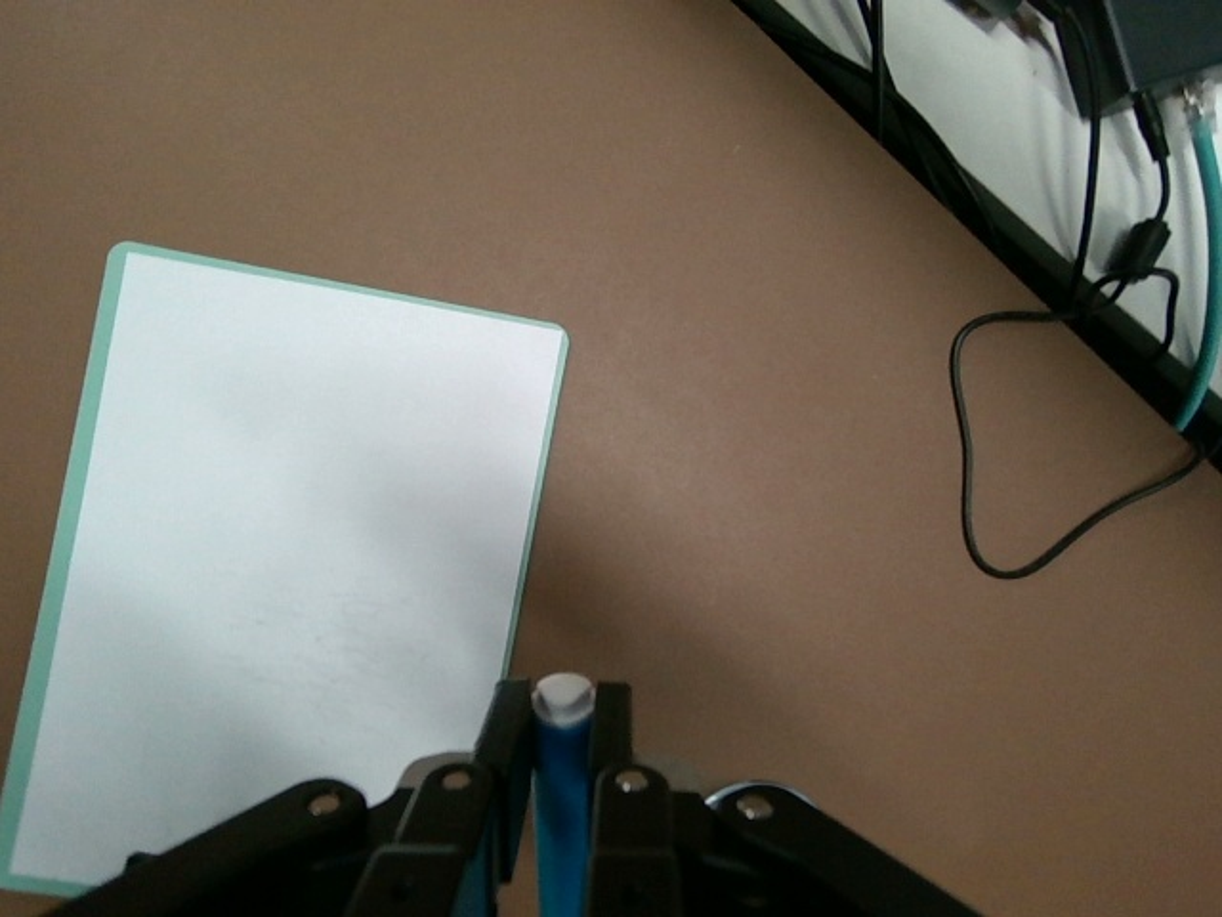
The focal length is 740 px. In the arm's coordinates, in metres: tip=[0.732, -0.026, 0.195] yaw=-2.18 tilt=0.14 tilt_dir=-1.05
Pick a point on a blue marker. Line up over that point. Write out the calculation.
Blue marker: at (564, 772)
Spot straight below the gripper: (567, 730)
Error right in the picture ≈ 0.000 m
Error up in the picture ≈ -0.003 m
Picture right, in the arm's axes = (cos(yaw), sin(yaw)) = (cos(-2.18), sin(-2.18)) = (-0.572, -0.820)
Picture up, in the arm's axes = (-sin(yaw), cos(yaw)) = (0.820, -0.572)
Move = error right × picture right + error up × picture up = 0.000 × (-0.572, -0.820) + (-0.003) × (0.820, -0.572) = (-0.002, 0.002) m
Target = tip + move = (0.732, -0.026) + (-0.002, 0.002) = (0.730, -0.024) m
Length of the move = √((-0.002)² + 0.002²) = 0.003 m
Lined up before the move (within 0.02 m)? 0.003 < 0.02, so yes
